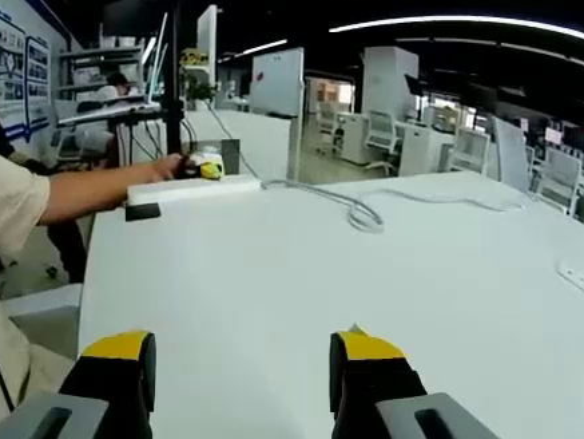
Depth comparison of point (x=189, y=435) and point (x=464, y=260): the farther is point (x=464, y=260).
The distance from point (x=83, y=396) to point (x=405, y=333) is 22 centimeters.
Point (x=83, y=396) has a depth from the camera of 6 centimeters.
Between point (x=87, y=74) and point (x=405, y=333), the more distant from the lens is point (x=87, y=74).
